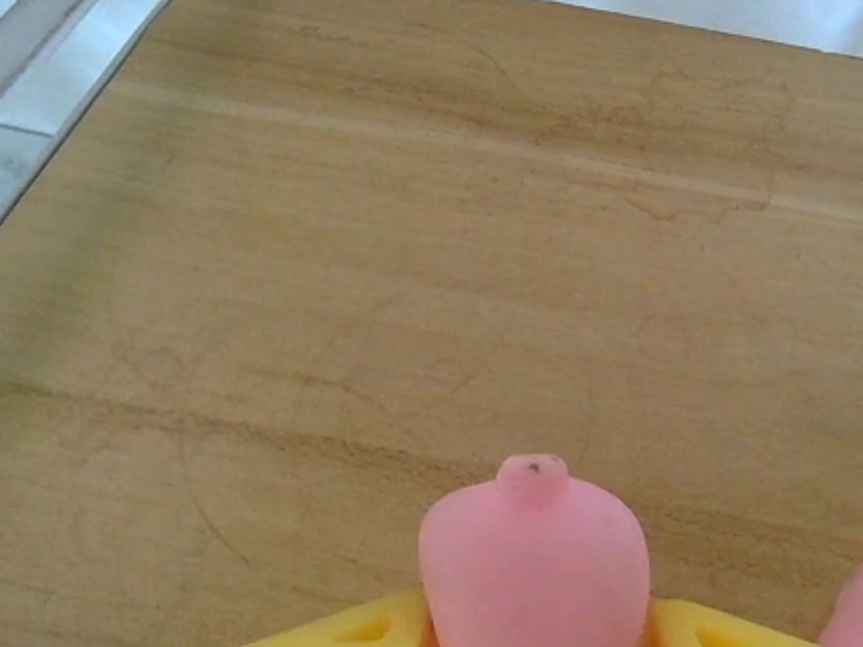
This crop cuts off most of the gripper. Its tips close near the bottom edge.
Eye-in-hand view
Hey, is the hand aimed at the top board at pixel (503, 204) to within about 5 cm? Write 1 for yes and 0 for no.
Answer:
1
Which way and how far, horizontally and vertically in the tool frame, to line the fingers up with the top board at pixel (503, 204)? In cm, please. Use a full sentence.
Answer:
The alignment correction needed for the top board at pixel (503, 204) in the gripper's own frame is 0.9 cm left and 2.9 cm up.
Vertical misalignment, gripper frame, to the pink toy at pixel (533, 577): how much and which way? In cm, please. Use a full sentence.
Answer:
In the gripper's frame, the pink toy at pixel (533, 577) sits relative to its pointing line, up or down, at 1.3 cm up.
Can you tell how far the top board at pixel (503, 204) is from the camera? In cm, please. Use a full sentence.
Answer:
From the lens, the top board at pixel (503, 204) is about 15.5 cm away.
